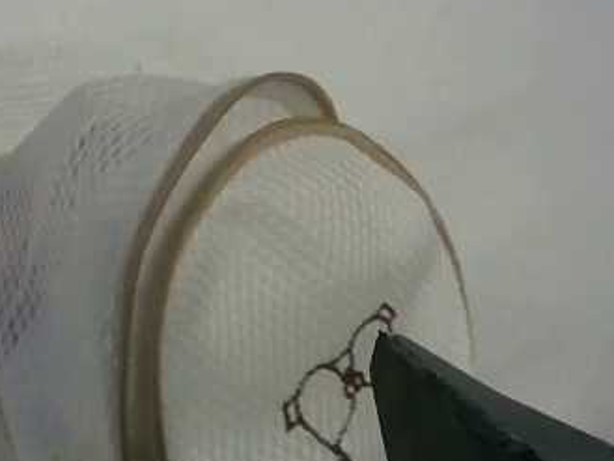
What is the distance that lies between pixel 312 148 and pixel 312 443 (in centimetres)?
8.3

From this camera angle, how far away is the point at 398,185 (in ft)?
0.755

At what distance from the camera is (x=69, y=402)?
0.611 ft

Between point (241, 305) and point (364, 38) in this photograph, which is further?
point (364, 38)

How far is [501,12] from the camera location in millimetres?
505

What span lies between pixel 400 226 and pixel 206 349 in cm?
7.7

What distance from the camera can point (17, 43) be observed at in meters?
0.292

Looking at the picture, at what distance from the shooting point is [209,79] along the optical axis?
353 mm

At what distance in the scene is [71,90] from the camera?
1.006 feet

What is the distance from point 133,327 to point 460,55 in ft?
1.174

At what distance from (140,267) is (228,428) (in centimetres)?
4.8

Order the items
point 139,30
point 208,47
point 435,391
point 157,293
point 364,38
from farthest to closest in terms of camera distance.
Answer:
point 364,38, point 208,47, point 139,30, point 157,293, point 435,391

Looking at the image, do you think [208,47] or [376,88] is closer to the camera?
[208,47]

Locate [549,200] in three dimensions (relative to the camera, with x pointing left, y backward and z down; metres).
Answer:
(-0.165, -0.525, -0.021)

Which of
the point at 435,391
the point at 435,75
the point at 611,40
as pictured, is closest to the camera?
the point at 435,391

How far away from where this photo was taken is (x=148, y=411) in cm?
17.4

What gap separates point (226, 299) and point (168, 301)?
0.057ft

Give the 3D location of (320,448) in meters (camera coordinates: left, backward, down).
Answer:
(-0.003, -0.207, 0.061)

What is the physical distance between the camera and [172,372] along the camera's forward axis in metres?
0.177

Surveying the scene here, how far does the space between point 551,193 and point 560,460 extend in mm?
463

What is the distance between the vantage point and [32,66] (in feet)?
0.970

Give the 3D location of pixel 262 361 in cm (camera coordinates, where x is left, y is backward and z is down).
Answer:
(1.2, -19.5, 3.5)

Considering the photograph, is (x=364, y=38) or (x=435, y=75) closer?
(x=364, y=38)
